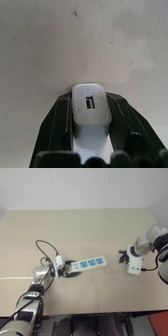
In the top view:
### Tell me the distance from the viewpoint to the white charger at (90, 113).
80 millimetres

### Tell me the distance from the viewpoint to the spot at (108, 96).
89 millimetres

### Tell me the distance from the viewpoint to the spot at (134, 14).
79 millimetres

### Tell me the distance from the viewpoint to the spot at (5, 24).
71 millimetres

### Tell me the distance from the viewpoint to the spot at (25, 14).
70 millimetres

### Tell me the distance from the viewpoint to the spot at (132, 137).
63 millimetres

